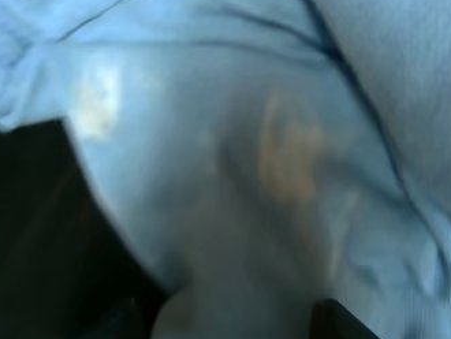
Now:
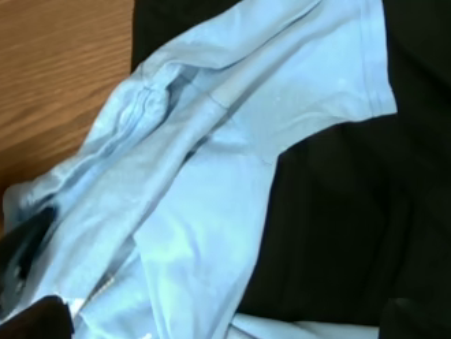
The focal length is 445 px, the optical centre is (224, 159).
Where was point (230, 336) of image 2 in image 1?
out of view
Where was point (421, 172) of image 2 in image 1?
out of view
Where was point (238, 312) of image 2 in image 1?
out of view
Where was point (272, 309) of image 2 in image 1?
out of view
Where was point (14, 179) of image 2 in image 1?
out of view
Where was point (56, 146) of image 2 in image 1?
out of view
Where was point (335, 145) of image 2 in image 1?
out of view
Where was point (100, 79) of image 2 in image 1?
out of view
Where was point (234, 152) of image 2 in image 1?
out of view
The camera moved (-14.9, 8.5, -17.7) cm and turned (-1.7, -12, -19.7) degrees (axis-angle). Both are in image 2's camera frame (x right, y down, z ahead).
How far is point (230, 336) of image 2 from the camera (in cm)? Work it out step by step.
Same point in image 1: out of view, so can't triangulate
Estimated depth ≈ 34.7 cm
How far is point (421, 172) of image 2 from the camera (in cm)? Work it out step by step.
Same point in image 1: out of view, so can't triangulate
Estimated depth ≈ 31.0 cm
